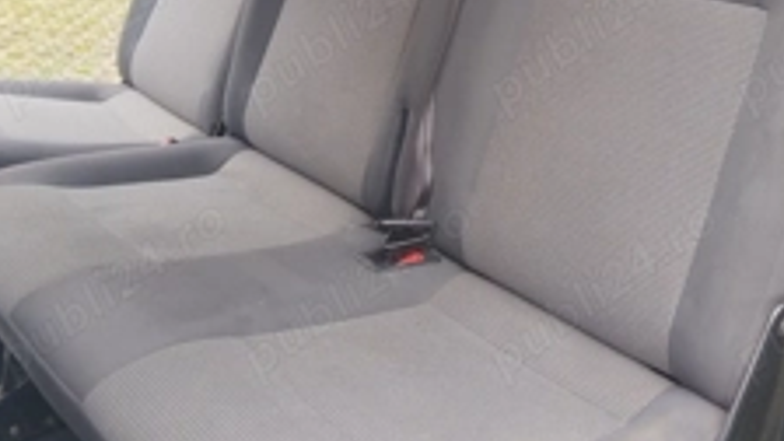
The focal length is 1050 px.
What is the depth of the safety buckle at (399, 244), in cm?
130.1
